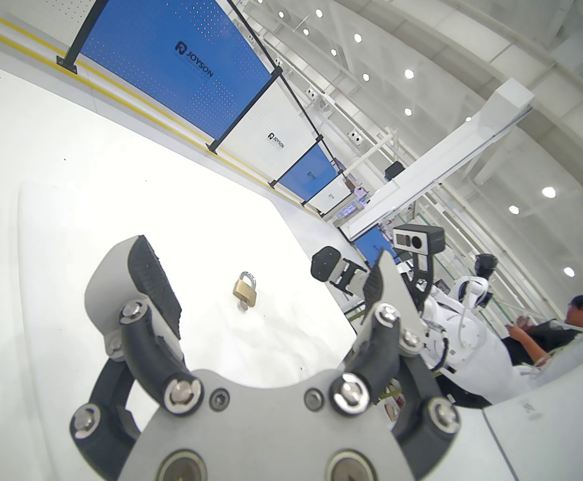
the surface at 248,53 camera depth	78.9 inches.
the surface at 140,170 or the surface at 159,145 farther away	The surface at 159,145.
depth offset the surface at 192,35 relative to the surface at 157,394	62.6 inches.
the surface at 157,394 to the surface at 192,35 straight line	96.2 inches.
lens-to-surface at 168,69 distance	68.8 inches.
lens-to-surface at 74,155 distance	10.9 inches.
the surface at 74,155 distance from the surface at 248,53	93.7 inches.
